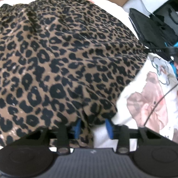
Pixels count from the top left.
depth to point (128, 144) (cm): 6.0
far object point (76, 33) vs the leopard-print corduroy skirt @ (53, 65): point (76, 33)
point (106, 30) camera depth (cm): 26.3
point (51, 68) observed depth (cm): 17.4
